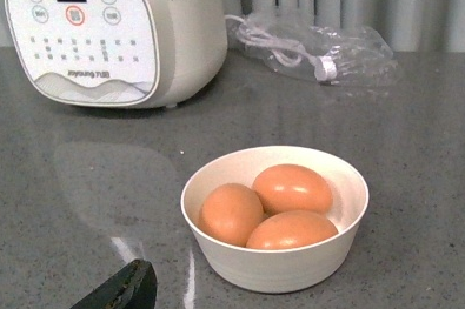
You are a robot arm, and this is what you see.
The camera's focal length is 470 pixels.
Question: Distance of the white bowl located at (276, 261) from the gripper fingertips? [metres] Answer in JSON.
Answer: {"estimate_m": 0.164}

